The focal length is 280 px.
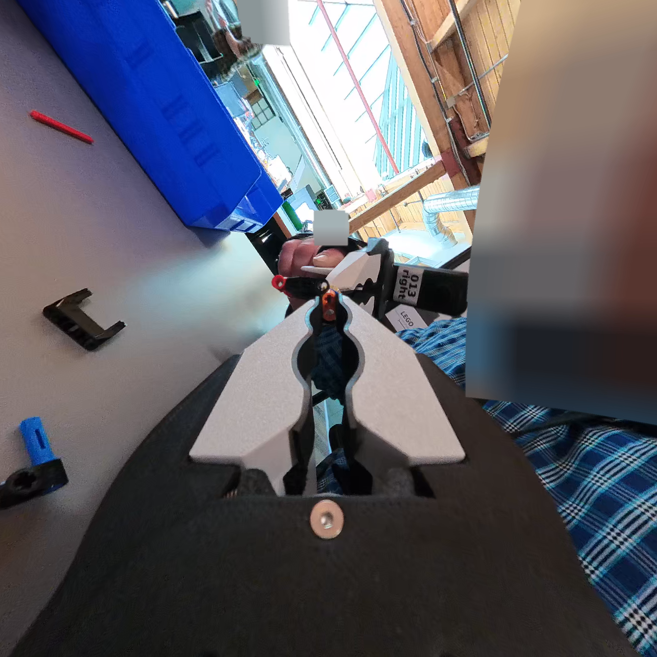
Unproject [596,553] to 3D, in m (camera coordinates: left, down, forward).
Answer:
(-0.149, 0.125, 0.153)

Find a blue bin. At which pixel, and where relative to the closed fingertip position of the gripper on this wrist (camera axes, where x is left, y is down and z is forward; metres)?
(160, 106), offset (0.160, -0.195, 0.110)

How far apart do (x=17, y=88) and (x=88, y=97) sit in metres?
0.11

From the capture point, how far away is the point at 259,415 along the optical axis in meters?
0.07

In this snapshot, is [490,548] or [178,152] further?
[178,152]

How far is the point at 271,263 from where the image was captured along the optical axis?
213.2 centimetres

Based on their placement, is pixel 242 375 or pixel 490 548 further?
pixel 242 375

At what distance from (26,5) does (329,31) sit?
20.663ft

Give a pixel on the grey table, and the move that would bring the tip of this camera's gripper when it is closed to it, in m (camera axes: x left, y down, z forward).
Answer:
(89, 220), offset (0.148, -0.051, 0.019)

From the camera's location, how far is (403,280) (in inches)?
11.97

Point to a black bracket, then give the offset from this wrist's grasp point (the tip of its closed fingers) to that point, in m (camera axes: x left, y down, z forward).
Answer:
(83, 321), offset (0.107, 0.013, -0.031)

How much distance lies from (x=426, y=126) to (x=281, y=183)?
7.511 feet

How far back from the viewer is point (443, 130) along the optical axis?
359.8cm

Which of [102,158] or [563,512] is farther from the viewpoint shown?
[102,158]

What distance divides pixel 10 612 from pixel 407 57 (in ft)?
15.58

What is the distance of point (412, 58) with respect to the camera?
10.872 feet

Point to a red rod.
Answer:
(60, 127)

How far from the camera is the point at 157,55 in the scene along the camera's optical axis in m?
0.25

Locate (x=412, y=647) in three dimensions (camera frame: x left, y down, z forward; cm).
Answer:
(-1.1, 4.2, 3.7)

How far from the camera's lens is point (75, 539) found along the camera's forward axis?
0.283 ft

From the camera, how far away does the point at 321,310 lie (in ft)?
0.44
